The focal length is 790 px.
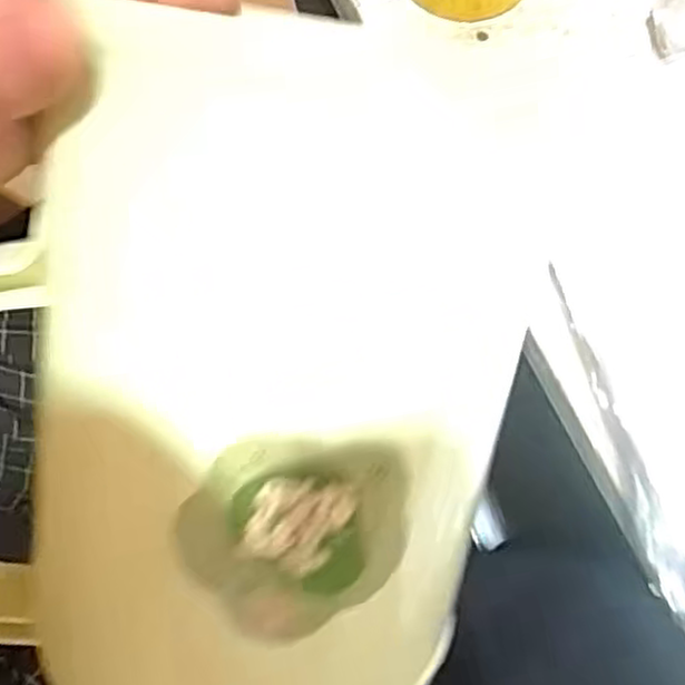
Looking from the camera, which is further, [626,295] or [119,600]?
[626,295]

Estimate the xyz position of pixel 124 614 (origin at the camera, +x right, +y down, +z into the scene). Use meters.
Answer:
(-0.058, 0.071, 0.216)

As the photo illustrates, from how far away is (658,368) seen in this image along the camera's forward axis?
457 millimetres

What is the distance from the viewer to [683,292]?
45.9 cm

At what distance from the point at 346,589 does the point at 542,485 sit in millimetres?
420

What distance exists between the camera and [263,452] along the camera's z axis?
0.552 feet

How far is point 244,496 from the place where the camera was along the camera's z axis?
172mm

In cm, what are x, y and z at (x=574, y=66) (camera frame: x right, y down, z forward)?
(15.1, -18.1, 50.0)

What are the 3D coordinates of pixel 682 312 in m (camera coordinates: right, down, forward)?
(0.195, -0.019, 0.459)

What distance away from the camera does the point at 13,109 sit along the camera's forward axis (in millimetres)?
151

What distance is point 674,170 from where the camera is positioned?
462 mm

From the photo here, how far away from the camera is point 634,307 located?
1.514 feet

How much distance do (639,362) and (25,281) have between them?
1.165 feet

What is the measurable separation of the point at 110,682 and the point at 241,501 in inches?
3.29

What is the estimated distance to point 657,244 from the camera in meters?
0.464

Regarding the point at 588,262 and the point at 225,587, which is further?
the point at 588,262

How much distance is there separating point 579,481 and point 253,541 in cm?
44.2

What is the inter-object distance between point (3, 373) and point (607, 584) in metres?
0.311

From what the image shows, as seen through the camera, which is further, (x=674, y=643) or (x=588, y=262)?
(x=588, y=262)

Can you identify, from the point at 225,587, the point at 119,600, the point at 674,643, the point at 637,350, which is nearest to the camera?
the point at 225,587

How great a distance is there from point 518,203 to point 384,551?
308mm

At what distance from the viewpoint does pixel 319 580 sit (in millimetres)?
186

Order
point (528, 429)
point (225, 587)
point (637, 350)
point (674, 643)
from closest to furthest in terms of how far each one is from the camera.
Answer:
point (225, 587)
point (674, 643)
point (637, 350)
point (528, 429)
